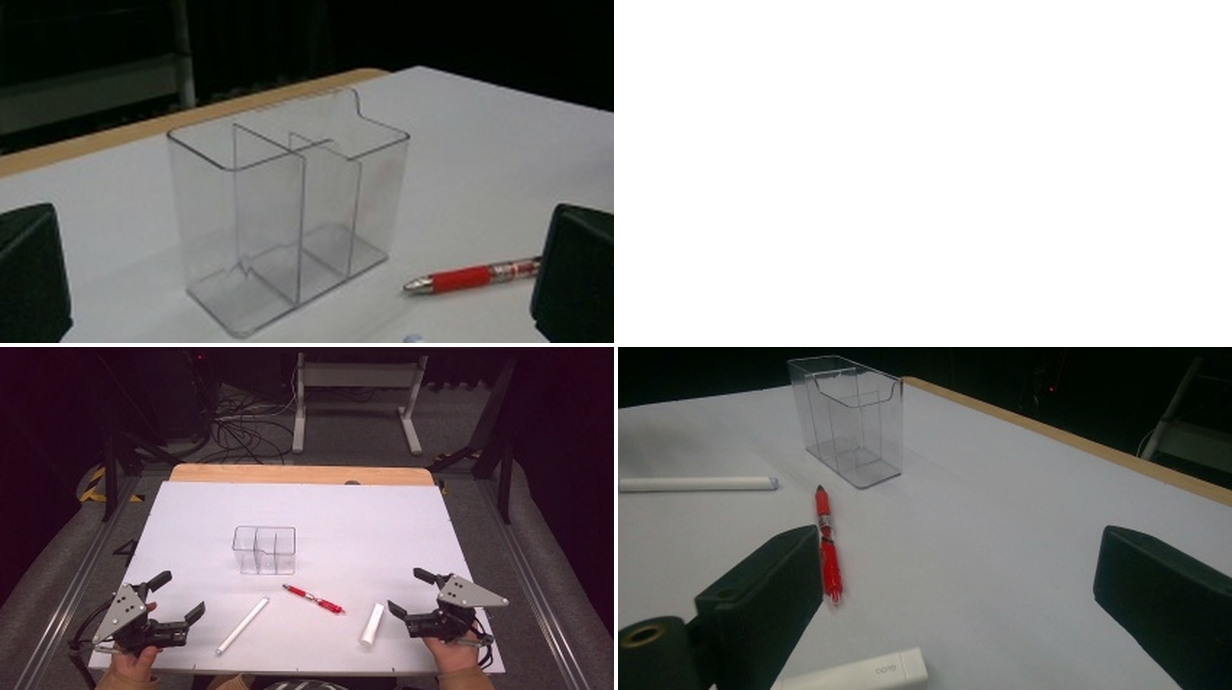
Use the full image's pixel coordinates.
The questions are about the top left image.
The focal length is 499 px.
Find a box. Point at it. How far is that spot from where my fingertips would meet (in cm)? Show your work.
Where the fingertips would meet: pixel (308, 253), depth: about 11.2 cm
Box: pixel (289, 211), depth: about 25.1 cm
Forward = object depth - fingertip depth = 25.1 - 11.2 = 13.9 cm
Right of the fingertips: about 0.3 cm
Down from the fingertips: about -1.9 cm
Total distance = sqrt(forward^2 + right^2 + down^2) = sqrt(13.9^2 + 0.3^2 + (-1.9)^2) = 14.0 cm
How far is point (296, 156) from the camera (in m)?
0.23
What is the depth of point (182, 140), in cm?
26.4
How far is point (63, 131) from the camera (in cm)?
218.7
